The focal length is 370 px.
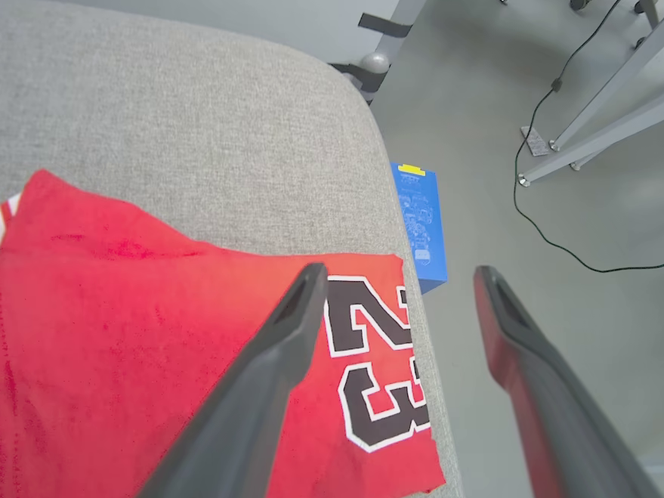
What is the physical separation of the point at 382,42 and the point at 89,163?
1.418 ft

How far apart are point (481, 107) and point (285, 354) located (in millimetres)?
1152

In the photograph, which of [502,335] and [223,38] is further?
[223,38]

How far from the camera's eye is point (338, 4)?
452 mm

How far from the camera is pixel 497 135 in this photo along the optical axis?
102.6cm

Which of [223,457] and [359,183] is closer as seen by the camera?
[223,457]

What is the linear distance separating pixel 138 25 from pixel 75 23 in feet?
0.117

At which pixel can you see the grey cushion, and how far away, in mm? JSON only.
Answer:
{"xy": [130, 105], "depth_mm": 237}

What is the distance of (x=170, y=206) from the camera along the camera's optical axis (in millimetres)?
223

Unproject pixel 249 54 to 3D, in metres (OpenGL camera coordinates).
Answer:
(-0.063, 0.149, -0.291)

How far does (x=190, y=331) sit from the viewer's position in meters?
0.176

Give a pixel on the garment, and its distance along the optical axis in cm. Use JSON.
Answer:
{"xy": [92, 348], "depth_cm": 15.9}

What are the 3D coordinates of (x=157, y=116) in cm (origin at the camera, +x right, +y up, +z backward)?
(-10.6, 8.1, -24.1)

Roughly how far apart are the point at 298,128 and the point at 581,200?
106.7 centimetres

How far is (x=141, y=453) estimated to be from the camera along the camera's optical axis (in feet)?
0.515

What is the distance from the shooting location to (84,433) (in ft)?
0.497

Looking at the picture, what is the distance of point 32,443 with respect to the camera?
146 mm

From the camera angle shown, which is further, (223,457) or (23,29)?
(23,29)

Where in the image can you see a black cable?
(628, 268)

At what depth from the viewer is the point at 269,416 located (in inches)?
2.98

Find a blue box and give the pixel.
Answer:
(421,227)
